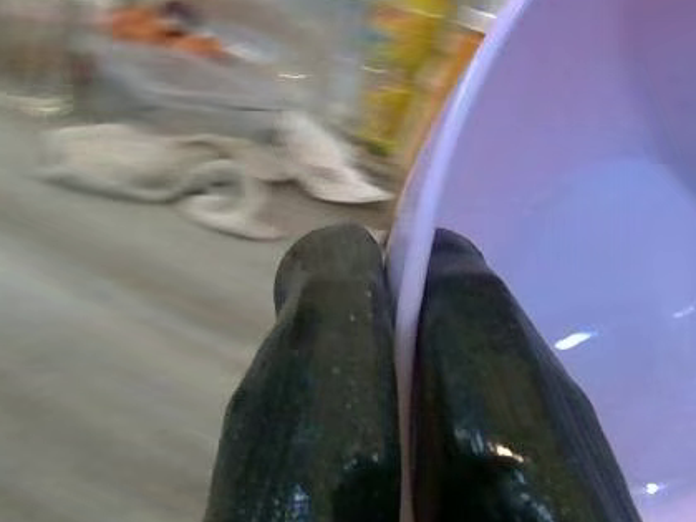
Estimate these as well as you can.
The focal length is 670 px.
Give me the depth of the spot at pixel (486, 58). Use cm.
~7.1 centimeters
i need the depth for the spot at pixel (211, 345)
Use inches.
~11.8 inches
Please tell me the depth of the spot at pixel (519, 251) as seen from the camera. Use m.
~0.115 meters
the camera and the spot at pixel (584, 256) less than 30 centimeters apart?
yes
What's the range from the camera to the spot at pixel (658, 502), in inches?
~5.3 inches
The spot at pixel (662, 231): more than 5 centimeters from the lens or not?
yes
